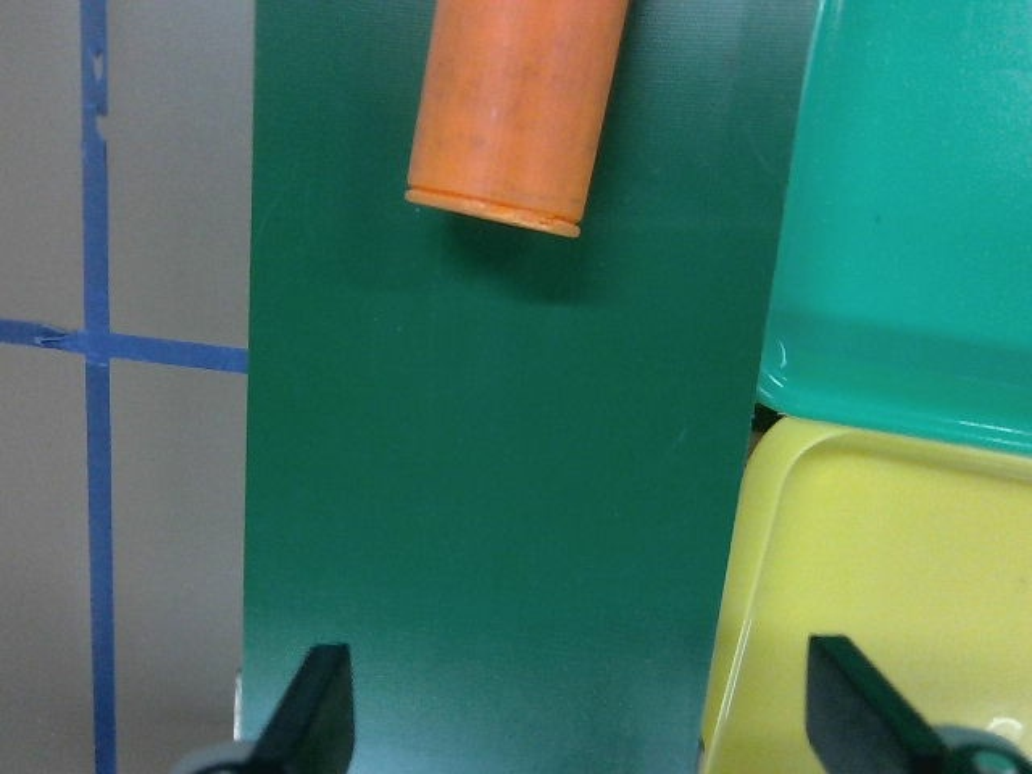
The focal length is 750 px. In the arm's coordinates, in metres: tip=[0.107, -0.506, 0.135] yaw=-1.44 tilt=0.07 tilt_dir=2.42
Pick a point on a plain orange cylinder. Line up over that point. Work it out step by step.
Plain orange cylinder: at (518, 81)
Where the gripper would land: (569, 541)
Gap right in the picture ≈ -0.011 m
Gap up in the picture ≈ 0.124 m
Picture right, in the arm's axes = (cos(yaw), sin(yaw)) = (cos(-1.44), sin(-1.44)) = (0.130, -0.991)
Picture up, in the arm's axes = (-sin(yaw), cos(yaw)) = (0.991, 0.130)
Move = gap right * picture right + gap up * picture up = -0.011 * (0.130, -0.991) + 0.124 * (0.991, 0.130) = (0.121, 0.027) m
Target = tip + move = (0.107, -0.506) + (0.121, 0.027) = (0.228, -0.479) m
Length of the move = sqrt(0.121^2 + 0.027^2) = 0.124 m
Lined up before the move (within 0.02 m)? 0.124 >= 0.02, so no
